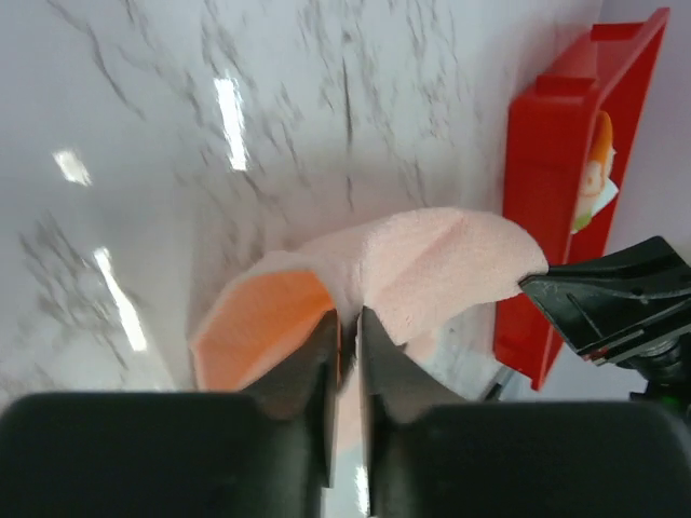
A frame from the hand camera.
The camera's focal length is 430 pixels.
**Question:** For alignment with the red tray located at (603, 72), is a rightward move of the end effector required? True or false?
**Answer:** true

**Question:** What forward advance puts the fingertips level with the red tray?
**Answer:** 29.5 cm

